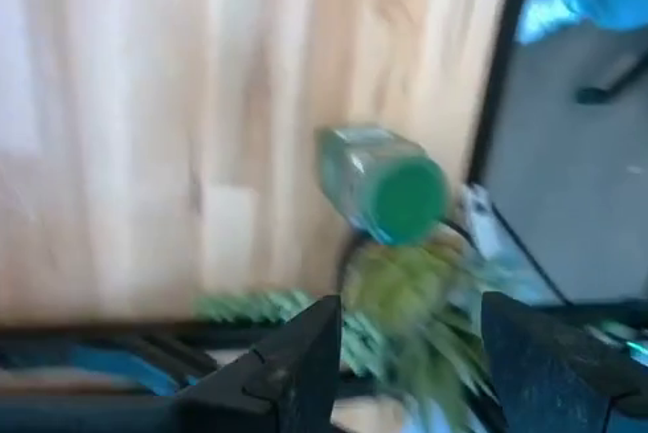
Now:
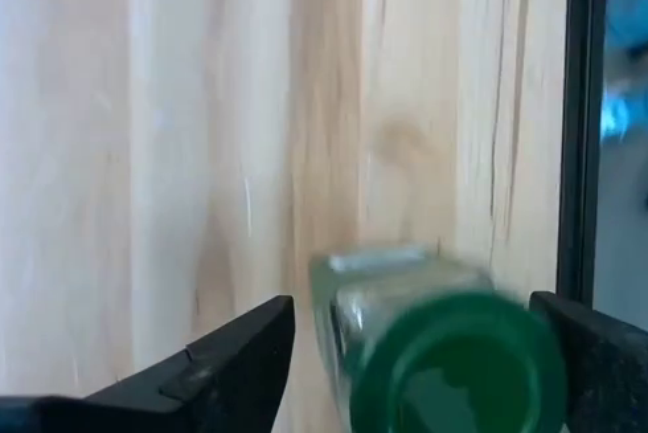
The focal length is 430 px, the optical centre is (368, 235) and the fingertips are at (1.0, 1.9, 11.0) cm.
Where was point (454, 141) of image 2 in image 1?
[426, 10]
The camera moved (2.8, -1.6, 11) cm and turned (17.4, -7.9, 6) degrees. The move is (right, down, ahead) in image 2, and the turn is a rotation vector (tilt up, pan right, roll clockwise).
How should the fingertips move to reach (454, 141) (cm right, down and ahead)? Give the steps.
In image 1: (426, 10)
Lens distortion: small
Without the rotation = (426, 10) rotated by (-17.4, 7.9, -6) degrees = (463, 147)
Parallax in x = 463 - 454 = 9 px, too small to triangulate
Depth ≈ 18.7 cm
Right of the camera = (x - centre x) · depth / focal length = (454 - 368) · 18.7 / 430 = 3.7 cm
Down from the camera = (y - centre y) · depth / focal length = (141 - 235) · 18.7 / 430 = -4.1 cm
From the fingertips = (right, down, depth) - fingertips = (3.7, -4.1, 18.7) - (1.0, 1.9, 11.0) = (2.7, -6.0, 7.7) cm
Between the fingers? no
